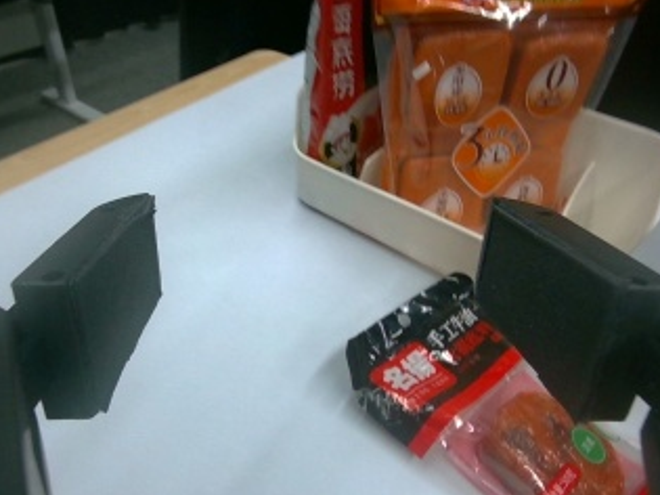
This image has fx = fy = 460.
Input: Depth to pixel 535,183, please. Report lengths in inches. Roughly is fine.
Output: About 13 inches
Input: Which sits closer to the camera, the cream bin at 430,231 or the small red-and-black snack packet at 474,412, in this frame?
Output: The small red-and-black snack packet
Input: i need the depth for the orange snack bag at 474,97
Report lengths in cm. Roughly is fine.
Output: About 29 centimeters
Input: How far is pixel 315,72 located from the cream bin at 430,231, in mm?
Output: About 129 millimeters
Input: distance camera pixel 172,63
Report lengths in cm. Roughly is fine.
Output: About 209 centimeters
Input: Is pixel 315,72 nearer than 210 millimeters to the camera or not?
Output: Nope
